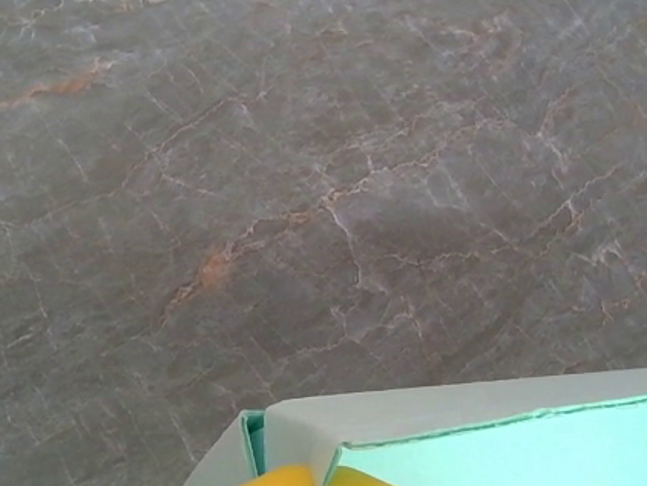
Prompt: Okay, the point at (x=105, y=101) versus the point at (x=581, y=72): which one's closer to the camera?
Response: the point at (x=105, y=101)

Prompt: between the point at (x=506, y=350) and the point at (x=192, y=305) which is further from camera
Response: the point at (x=506, y=350)

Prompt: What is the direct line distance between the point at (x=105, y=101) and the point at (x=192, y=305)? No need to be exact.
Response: approximately 97 millimetres

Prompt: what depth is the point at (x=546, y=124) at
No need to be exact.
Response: approximately 349 millimetres

